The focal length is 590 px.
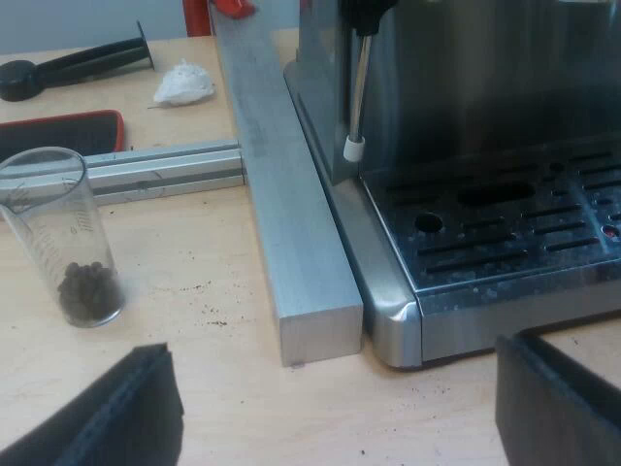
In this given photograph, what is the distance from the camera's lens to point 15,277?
16.66 inches

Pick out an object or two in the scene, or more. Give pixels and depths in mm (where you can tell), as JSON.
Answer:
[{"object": "crumpled white tissue", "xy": [183, 84], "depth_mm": 558}, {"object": "aluminium bar", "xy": [286, 214], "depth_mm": 396}, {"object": "espresso machine", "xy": [466, 147], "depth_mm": 423}, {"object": "clear measuring glass", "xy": [66, 238]}]

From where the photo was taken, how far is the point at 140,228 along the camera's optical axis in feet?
1.500

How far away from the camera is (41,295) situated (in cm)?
41.1

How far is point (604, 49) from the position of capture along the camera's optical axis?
0.398m

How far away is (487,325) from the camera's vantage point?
35.2 cm

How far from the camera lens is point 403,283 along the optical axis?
0.348m

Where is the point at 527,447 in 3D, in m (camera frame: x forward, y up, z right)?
(0.104, -0.035, 0.036)

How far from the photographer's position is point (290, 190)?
1.353ft

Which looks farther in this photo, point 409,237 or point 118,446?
point 409,237

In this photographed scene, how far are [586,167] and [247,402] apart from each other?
0.285m

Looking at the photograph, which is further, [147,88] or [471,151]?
[147,88]

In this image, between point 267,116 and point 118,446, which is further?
point 267,116

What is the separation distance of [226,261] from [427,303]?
0.163 m

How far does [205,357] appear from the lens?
14.80 inches

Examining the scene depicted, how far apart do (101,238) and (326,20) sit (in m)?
0.197

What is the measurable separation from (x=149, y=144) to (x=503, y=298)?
1.124 ft

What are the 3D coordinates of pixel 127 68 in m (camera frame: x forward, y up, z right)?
(0.622, 0.188, -0.200)
